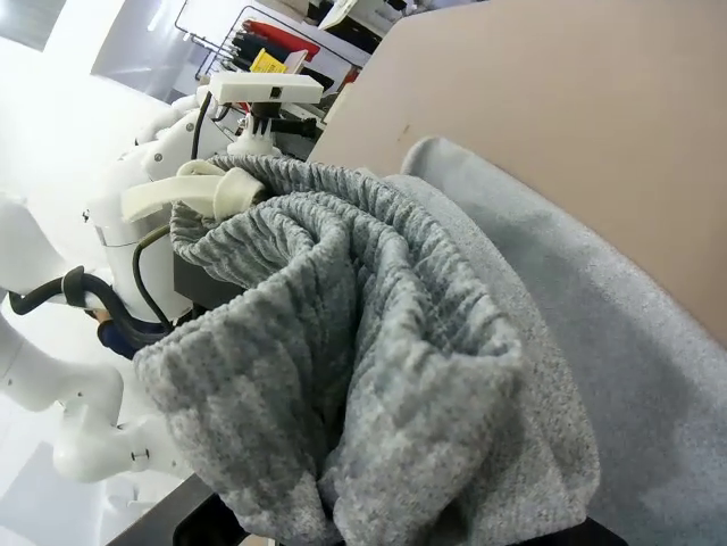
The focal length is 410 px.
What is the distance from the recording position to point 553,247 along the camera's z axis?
0.578 ft

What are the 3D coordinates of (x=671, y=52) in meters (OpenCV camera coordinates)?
(0.152, -0.114, 0.139)

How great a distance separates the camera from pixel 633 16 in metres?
0.166

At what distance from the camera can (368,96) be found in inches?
20.73

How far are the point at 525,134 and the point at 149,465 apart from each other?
74.2 cm

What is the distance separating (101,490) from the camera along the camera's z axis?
0.880m

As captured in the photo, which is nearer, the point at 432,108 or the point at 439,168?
the point at 439,168

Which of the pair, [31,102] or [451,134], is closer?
[451,134]

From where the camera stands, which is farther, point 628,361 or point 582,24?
point 582,24

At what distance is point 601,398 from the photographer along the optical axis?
0.129 metres

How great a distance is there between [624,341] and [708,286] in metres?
0.039

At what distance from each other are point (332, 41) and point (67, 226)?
314.1 centimetres

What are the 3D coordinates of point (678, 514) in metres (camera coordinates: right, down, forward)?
(0.097, 0.071, 0.085)

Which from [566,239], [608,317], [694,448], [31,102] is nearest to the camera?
[694,448]

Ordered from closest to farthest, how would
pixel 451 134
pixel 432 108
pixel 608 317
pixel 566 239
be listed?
pixel 608 317 → pixel 566 239 → pixel 451 134 → pixel 432 108

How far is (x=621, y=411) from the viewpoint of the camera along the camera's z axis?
120mm

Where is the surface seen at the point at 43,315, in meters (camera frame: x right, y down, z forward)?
(-2.639, 0.272, 2.656)

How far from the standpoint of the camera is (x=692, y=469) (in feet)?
0.289

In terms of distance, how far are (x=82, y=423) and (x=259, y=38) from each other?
143.69 inches

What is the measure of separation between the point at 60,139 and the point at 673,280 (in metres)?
4.214

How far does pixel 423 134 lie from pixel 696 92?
23.9 centimetres

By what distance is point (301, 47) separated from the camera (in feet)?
10.855

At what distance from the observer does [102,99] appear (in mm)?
2982
